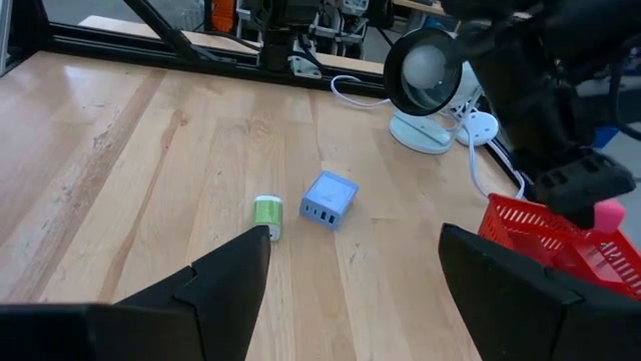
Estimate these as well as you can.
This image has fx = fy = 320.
Measure the width of the pale blue charger @ x=329, y=201 from the image. I need it in centimetres. Answer in JSON.
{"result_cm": 4.5}
Tell me the distance from the viewpoint to the pale blue charger @ x=329, y=201. I need it in centimetres. Answer in JSON.
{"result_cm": 33.0}
